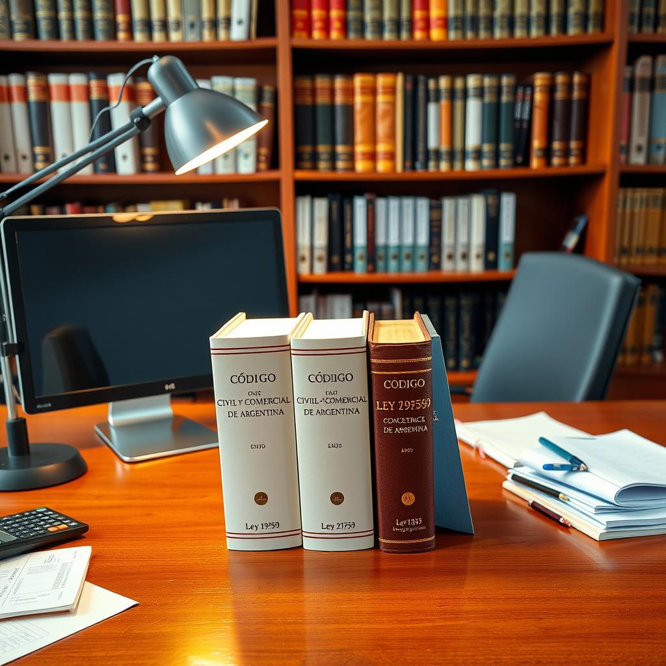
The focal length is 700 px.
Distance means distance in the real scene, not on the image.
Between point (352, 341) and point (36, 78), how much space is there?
1.99 metres

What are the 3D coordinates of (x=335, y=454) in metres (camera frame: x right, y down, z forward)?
(0.00, 0.15, 0.87)

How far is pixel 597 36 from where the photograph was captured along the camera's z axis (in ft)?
7.64

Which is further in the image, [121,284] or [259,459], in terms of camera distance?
[121,284]

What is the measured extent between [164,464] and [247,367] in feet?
1.42

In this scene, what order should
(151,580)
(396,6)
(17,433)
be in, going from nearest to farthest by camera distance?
(151,580) → (17,433) → (396,6)

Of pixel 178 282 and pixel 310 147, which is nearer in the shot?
pixel 178 282

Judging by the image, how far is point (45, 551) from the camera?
2.97 ft

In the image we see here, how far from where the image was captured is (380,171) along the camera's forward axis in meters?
2.43

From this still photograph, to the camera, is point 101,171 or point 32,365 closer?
point 32,365

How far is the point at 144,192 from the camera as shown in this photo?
2.70 metres

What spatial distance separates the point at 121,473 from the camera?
46.4 inches

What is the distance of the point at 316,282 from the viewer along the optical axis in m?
2.65

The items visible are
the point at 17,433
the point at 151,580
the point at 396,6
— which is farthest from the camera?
the point at 396,6

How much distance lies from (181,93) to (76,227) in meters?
0.35

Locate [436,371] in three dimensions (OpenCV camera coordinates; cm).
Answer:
(13, 5, 90)

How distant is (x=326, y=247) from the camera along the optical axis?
8.18 ft

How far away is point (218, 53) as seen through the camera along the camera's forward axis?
2428 mm

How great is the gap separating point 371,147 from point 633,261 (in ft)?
3.44

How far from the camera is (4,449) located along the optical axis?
1212 mm

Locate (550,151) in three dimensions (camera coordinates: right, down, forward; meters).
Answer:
(0.77, -0.64, 2.51)

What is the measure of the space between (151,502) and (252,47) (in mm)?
1763

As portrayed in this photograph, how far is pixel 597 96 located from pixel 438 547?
2.07m
